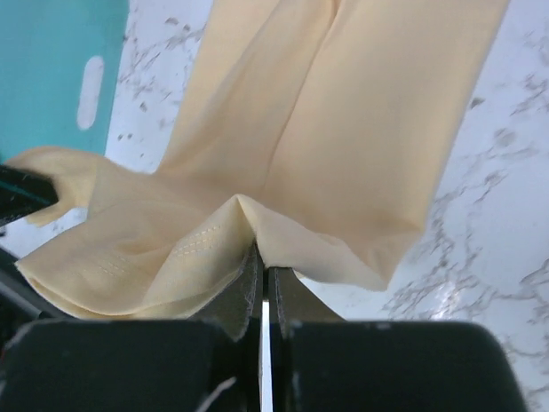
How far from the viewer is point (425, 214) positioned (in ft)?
0.852

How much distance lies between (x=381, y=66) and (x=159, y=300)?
9.64 inches

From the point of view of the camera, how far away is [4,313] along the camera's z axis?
0.390 m

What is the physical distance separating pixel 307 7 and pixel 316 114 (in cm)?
9.7

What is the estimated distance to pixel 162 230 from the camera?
0.175m

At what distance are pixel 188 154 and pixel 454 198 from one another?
233 millimetres

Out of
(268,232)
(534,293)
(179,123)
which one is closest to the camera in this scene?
(268,232)

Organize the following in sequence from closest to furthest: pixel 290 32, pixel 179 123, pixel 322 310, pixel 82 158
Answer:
pixel 322 310, pixel 82 158, pixel 290 32, pixel 179 123

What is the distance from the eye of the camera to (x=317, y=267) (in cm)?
14.0

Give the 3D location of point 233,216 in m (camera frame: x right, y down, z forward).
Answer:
(-0.017, 0.004, 0.145)

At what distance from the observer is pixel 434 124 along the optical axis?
0.860ft

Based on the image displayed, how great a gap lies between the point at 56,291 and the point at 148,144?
0.777ft

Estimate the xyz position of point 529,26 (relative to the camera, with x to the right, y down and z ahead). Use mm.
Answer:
(181, -127, 246)

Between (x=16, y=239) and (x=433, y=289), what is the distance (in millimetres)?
455

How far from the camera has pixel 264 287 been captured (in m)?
0.103

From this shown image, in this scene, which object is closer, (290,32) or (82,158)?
(82,158)

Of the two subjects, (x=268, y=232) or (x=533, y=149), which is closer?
(x=268, y=232)

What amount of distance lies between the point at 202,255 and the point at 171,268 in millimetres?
13

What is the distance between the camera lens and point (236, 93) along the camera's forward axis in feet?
1.056

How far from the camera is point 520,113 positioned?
0.799ft

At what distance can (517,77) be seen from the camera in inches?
9.68

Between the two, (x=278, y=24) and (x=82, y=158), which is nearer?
(x=82, y=158)

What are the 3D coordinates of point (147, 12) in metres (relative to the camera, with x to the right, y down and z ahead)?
(-0.134, -0.205, 0.366)
